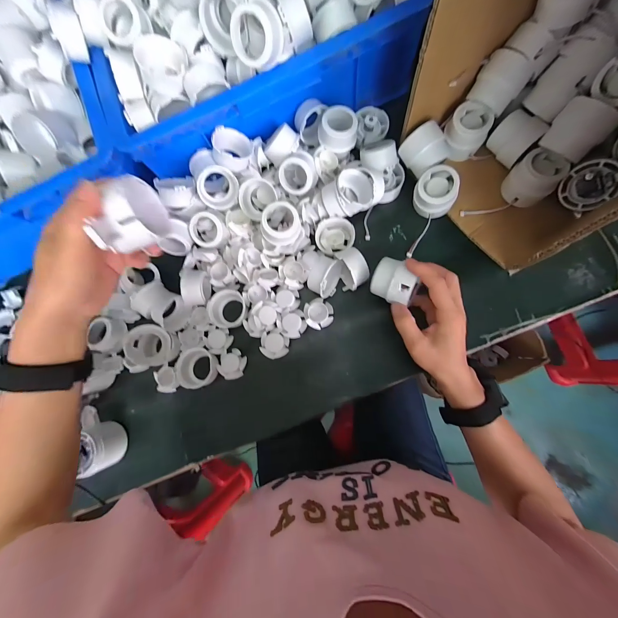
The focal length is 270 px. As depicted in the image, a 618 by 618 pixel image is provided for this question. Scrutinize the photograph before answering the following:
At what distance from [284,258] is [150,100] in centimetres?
25.1

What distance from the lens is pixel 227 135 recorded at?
1.211ft

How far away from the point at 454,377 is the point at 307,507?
0.199m

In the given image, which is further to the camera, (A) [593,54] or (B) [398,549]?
(A) [593,54]

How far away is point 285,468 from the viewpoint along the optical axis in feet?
1.983

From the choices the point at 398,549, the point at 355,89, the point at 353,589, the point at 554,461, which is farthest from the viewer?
the point at 554,461

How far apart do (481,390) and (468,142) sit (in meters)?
0.320

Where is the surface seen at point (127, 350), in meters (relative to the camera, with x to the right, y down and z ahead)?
(-0.240, 0.055, 0.356)

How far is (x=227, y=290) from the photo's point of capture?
39.3 centimetres

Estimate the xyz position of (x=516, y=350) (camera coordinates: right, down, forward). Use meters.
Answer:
(0.693, 0.137, 0.898)

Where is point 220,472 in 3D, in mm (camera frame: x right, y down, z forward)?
(-322, 593, 975)

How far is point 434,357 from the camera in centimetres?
29.9

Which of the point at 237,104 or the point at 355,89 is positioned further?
the point at 355,89

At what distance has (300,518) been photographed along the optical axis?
0.752ft

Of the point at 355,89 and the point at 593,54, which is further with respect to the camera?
the point at 355,89

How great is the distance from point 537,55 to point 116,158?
0.508m

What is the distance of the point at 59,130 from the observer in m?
0.402

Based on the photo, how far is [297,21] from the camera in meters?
0.291

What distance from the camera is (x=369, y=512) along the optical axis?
0.791ft

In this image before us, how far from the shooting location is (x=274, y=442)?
627mm

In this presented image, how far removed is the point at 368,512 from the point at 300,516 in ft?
0.203

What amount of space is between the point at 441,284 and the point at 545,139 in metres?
0.222

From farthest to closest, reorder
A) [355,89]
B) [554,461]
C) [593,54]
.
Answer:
[554,461] → [355,89] → [593,54]
